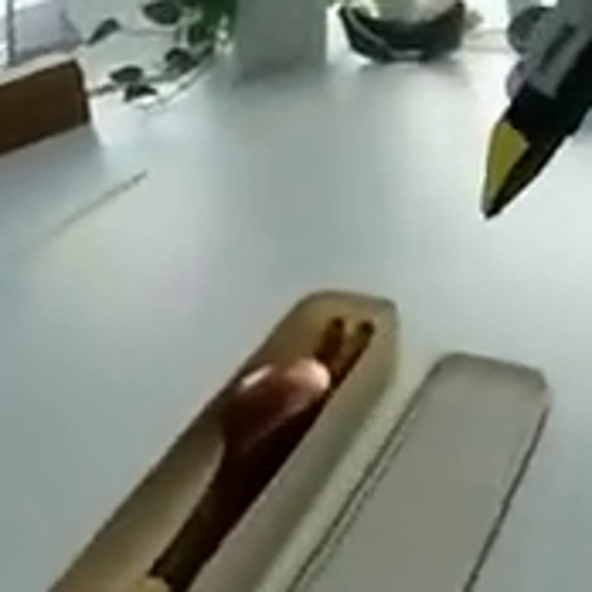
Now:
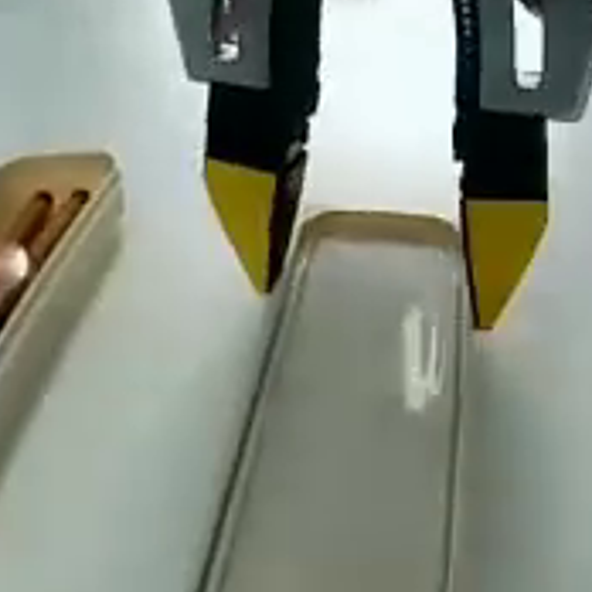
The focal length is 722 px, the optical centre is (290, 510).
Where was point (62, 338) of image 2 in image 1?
[348, 434]
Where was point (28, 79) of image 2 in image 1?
[309, 204]
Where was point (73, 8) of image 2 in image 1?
[338, 126]
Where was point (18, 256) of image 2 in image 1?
[320, 370]
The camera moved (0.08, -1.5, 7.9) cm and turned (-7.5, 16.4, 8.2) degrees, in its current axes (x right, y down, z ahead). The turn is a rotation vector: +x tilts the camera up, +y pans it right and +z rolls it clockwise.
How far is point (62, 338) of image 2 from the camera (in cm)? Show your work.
Same point in image 1: (348, 434)
Lens distortion: too large to triangulate
Estimated depth ≈ 19.9 cm
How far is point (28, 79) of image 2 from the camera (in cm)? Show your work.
Same point in image 1: (309, 204)
Lens distortion: too large to triangulate
Estimated depth ≈ 34.0 cm
